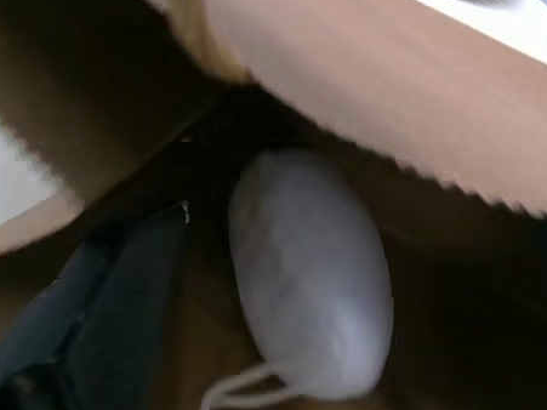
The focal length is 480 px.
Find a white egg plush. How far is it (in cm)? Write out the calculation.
Pixel: (311, 267)
Endpoints: (289, 151), (335, 399)
Size in pixels = sqrt((335 - 289)**2 + (399 - 151)**2) = 252 px
Actual size ~ 6.1 cm
Distance from the camera = focal length * actual size / size in pixels = 480 * 6.1 / 252 = 11.6 cm
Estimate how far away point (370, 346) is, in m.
0.105
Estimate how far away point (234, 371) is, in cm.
11.4
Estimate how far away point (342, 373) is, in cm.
10.3
